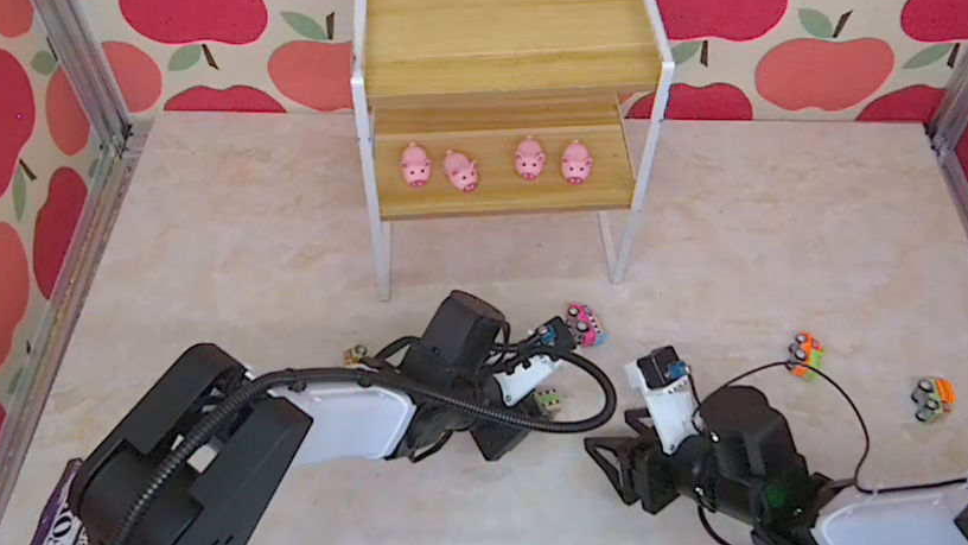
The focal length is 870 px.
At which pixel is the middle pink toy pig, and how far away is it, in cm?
(462, 172), 93.6 cm
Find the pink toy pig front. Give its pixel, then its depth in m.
(575, 160), 0.950 m
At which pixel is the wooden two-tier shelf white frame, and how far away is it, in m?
(485, 88), 0.802 m
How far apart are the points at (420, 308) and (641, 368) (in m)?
0.33
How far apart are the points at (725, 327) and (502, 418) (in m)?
0.43
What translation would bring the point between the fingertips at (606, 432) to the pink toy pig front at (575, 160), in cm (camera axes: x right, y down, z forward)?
-2.8, -28.6, 4.3
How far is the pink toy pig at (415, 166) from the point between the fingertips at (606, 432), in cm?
34.7
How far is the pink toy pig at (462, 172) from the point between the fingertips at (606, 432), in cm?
31.3
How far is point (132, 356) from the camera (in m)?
1.01
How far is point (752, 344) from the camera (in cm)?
101.0
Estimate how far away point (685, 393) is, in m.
0.80
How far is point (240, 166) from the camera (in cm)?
119.6
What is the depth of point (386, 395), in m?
0.67
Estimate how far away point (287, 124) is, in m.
1.24
